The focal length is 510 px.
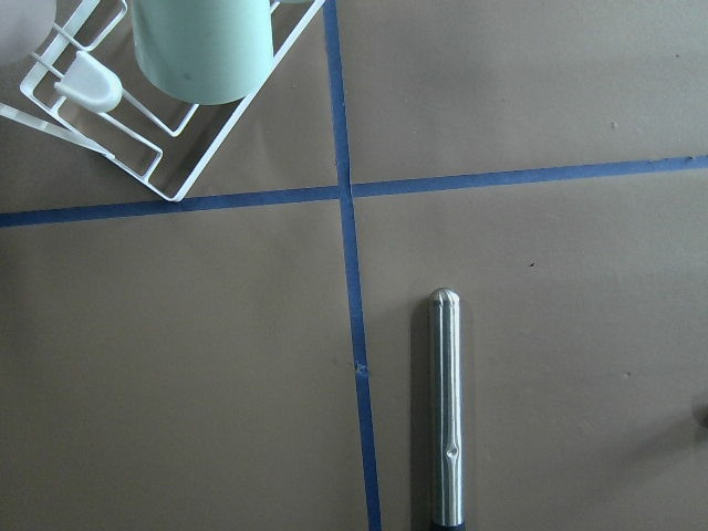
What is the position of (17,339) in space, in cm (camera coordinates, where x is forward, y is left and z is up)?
(37.1, 24.4, -5.1)

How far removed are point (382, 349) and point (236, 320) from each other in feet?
0.362

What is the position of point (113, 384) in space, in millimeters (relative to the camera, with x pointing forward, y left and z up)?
(377, 177, -85)

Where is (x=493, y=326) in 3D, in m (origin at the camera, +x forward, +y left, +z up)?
(0.390, -0.106, -0.044)

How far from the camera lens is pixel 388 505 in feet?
1.289

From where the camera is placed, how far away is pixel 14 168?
1.197ft

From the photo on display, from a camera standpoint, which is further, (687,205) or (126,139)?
(687,205)

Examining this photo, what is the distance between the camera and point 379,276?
383 millimetres

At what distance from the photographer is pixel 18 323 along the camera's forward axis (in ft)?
1.216

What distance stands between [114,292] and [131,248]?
34 mm

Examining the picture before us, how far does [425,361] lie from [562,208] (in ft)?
0.507

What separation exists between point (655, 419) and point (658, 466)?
38 mm

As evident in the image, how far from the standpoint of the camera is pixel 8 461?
1.233 ft

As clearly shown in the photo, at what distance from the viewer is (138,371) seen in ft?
1.237

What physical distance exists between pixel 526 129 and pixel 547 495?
28.0 centimetres

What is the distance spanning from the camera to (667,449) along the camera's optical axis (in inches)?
15.82

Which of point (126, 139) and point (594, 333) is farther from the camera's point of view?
point (594, 333)

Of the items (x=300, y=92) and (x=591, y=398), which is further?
(x=591, y=398)

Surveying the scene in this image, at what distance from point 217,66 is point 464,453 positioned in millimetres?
317

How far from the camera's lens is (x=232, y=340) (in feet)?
1.245

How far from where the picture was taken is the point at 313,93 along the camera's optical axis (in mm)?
373
